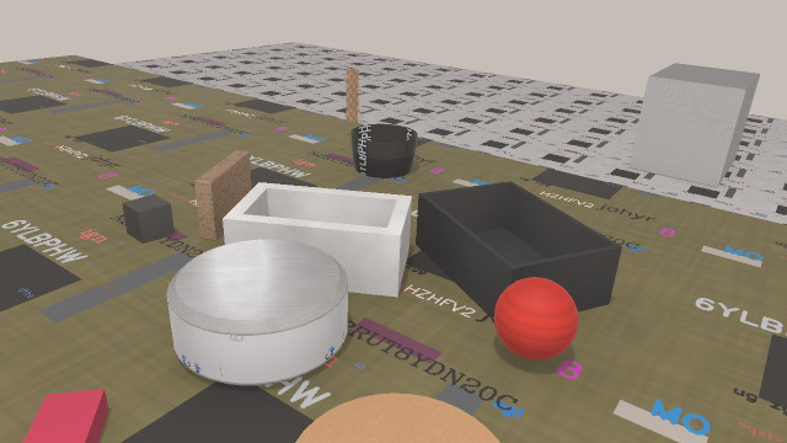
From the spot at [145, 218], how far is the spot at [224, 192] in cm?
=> 5.2
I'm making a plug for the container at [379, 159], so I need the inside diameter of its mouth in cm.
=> 5.6
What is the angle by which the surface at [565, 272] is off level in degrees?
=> 90
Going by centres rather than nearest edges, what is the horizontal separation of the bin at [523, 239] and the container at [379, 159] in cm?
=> 20.1
